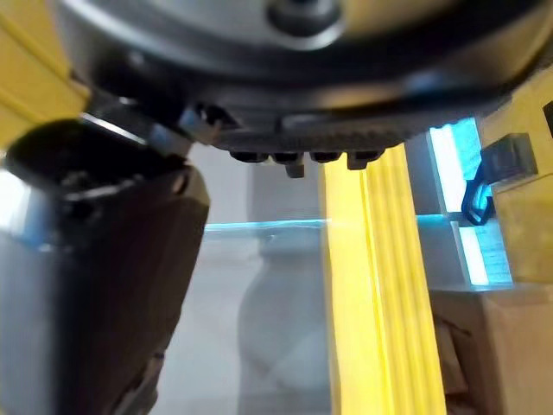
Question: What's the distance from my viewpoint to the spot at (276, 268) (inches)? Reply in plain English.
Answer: Roughly 30.7 inches from the viewpoint.

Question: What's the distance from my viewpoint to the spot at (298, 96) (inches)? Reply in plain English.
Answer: Roughly 2.0 inches from the viewpoint.

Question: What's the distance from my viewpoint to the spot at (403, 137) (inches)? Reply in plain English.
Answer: Roughly 2.6 inches from the viewpoint.

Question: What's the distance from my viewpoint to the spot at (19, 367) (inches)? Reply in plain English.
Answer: Roughly 1.8 inches from the viewpoint.

